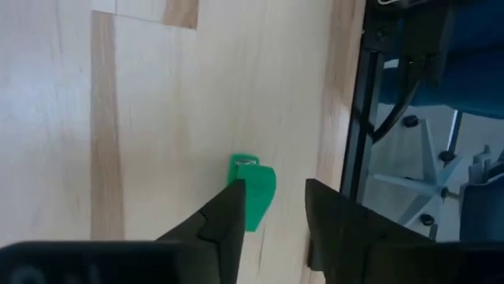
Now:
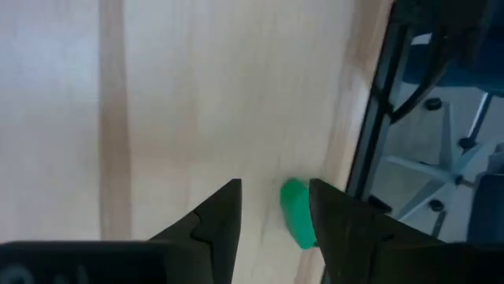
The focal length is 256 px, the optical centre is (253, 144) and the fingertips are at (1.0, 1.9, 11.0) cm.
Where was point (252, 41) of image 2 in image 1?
[237, 75]
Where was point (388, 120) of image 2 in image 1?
[370, 140]
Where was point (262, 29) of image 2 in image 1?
[246, 65]
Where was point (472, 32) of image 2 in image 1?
[435, 57]
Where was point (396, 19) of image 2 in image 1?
[366, 48]
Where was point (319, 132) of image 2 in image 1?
[307, 154]
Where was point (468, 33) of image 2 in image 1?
[432, 57]
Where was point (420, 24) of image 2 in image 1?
[388, 52]
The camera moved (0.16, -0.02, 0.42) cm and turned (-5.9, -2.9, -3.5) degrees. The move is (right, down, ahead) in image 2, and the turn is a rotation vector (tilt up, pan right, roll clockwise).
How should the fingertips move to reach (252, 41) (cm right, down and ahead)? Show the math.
Same point in image 1: (237, 75)
Lens distortion: small
Without the rotation = (237, 75) rotated by (5.9, 2.9, 3.5) degrees = (255, 45)
Parallax in y = 45 − 41 = 4 px, too small to triangulate
Depth ≈ 12.1 cm
Right of the camera = (x − centre x) × depth / focal length = (252 − 253) × 12.1 / 256 = 0.0 cm
Down from the camera = (y − centre y) × depth / focal length = (41 − 144) × 12.1 / 256 = -4.9 cm
From the fingertips = (right, down, depth) − fingertips = (0.0, -4.9, 12.1) − (1.0, 1.9, 11.0) = (-1.0, -6.8, 1.1) cm
Between the fingers? no
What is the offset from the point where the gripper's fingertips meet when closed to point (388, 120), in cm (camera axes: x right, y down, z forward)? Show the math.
Same point in image 1: (370, 140)
Lens distortion: small
Without the rotation = (370, 140) rotated by (5.9, 2.9, 3.5) degrees = (388, 121)
Parallax in y = 121 − 120 = 1 px, too small to triangulate
Depth ≈ 16.1 cm
Right of the camera = (x − centre x) × depth / focal length = (388 − 253) × 16.1 / 256 = 8.5 cm
Down from the camera = (y − centre y) × depth / focal length = (120 − 144) × 16.1 / 256 = -1.5 cm
From the fingertips = (right, down, depth) − fingertips = (8.5, -1.5, 16.1) − (1.0, 1.9, 11.0) = (7.5, -3.4, 5.1) cm
Between the fingers? no
